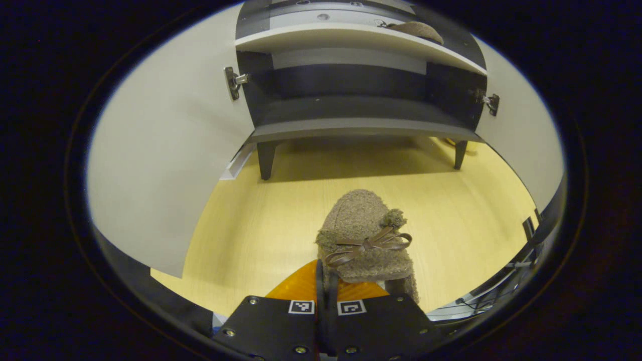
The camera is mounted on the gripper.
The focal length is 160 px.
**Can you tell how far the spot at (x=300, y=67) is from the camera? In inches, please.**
about 13.2 inches

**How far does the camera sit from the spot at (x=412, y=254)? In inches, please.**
about 7.6 inches

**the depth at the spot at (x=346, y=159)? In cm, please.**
about 36.5 centimeters

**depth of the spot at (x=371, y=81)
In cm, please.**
about 36.0 centimeters

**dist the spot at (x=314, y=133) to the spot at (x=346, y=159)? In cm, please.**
about 15.9 centimeters

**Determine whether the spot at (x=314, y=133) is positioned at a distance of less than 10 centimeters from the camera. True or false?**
false

